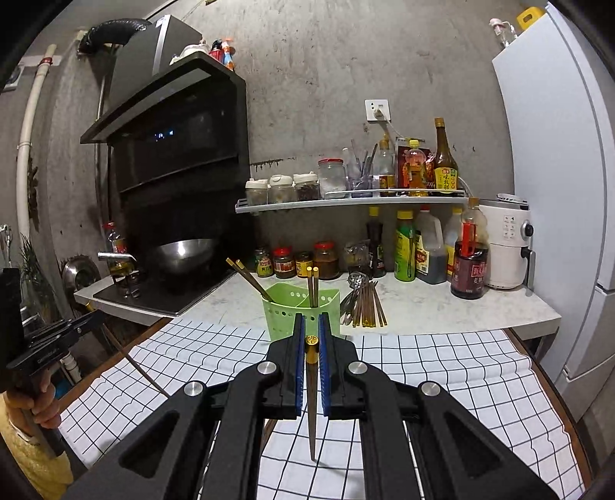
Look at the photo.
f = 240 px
How far would I have to move to get from the spot at pixel [173, 145] to the spot at pixel [419, 257] in a straight line? Answer in cm.
Answer:
about 112 cm
Looking at this photo, is the spot at pixel [431, 352] or the spot at pixel [419, 257] farther from where the picture was taken?
Answer:
the spot at pixel [419, 257]
What distance separates the spot at pixel [173, 145] from the camera? Answer in cm.
Answer:
about 85 cm
Straight-line distance, the spot at pixel [351, 77] to the spot at pixel [226, 313]? Answer in cm.
Answer:
about 94 cm
From where this photo was taken, how far away is the spot at pixel [226, 313]? Answer in cm.
Answer:
about 66 cm
